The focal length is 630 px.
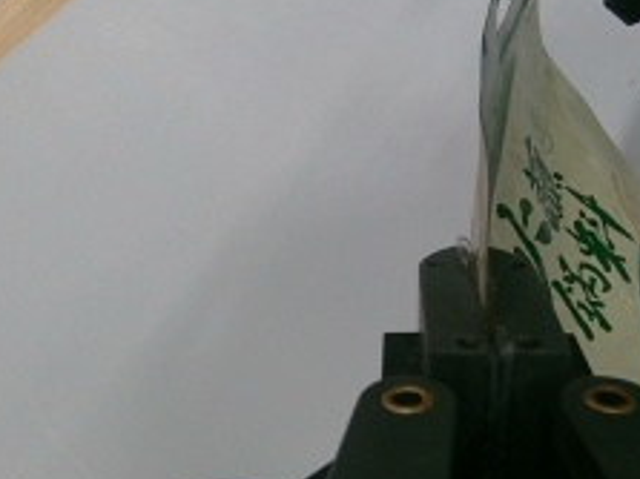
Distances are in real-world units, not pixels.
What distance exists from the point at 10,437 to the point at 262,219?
0.130 metres

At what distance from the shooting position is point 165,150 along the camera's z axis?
323 millimetres

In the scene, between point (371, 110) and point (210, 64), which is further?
point (210, 64)

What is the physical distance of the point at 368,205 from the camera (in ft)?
0.911

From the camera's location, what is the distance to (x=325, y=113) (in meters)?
0.314

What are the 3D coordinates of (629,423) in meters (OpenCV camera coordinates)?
(0.035, 0.021, 0.065)

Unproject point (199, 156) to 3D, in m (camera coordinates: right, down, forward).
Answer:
(-0.057, -0.040, 0.315)

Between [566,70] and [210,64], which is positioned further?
[210,64]

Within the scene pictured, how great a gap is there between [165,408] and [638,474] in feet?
0.699

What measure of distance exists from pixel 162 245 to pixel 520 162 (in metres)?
0.191

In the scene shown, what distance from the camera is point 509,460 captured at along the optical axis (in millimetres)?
79

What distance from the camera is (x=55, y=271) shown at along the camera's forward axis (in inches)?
11.60

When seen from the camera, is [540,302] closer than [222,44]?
Yes

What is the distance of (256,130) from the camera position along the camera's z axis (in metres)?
0.317

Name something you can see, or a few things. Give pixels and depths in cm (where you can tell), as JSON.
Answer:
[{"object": "packet", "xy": [575, 250]}, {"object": "white table", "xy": [156, 207], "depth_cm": 30.3}]

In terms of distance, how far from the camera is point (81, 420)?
0.825ft

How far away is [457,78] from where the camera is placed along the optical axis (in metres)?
0.308

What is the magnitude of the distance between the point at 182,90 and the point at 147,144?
3.8cm
